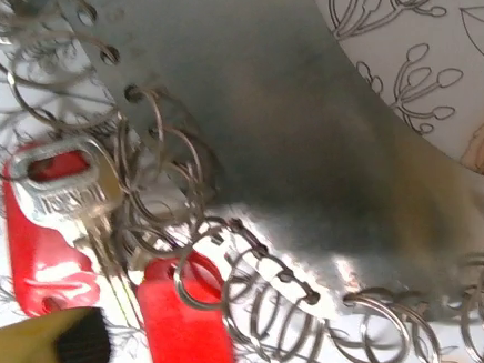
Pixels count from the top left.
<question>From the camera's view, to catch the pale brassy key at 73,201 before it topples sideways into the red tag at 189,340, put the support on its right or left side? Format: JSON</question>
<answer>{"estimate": "right"}</answer>
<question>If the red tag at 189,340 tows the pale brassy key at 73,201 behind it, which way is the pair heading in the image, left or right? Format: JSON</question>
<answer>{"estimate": "right"}</answer>
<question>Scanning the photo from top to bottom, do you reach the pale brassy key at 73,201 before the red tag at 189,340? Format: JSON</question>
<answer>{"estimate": "yes"}</answer>
